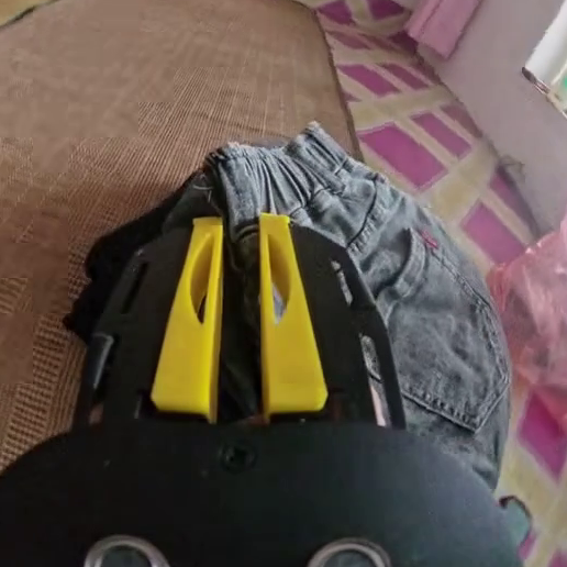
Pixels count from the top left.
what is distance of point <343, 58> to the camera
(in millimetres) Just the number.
1208
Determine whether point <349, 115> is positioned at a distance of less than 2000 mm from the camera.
yes
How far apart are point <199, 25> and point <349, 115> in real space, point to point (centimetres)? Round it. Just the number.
77
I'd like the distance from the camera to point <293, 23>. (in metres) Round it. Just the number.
1.29
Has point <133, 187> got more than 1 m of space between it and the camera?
no
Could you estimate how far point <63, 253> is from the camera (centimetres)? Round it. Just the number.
43
